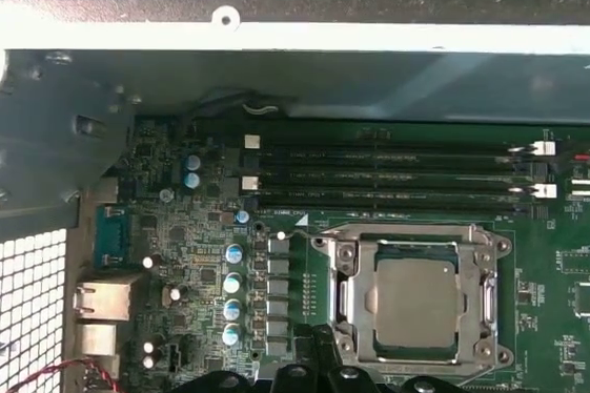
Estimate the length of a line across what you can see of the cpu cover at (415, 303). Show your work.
True size ≈ 8.5 cm
Edge pixels: (326, 302), (497, 305)
Size in the image = √((497 − 326)² + (305 − 302)²) = 171 px
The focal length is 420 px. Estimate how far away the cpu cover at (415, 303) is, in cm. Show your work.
Depth = focal length × true size ÷ size in the image = 420 × 8.5 ÷ 171 = 20.9 cm
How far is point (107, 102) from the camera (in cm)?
15.6
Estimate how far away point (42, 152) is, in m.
0.121
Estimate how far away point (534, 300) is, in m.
0.211
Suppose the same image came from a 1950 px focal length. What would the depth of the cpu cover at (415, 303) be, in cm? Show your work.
Depth = focal length × true size ÷ size in the image = 1950 × 8.5 ÷ 171 = 96.9 cm
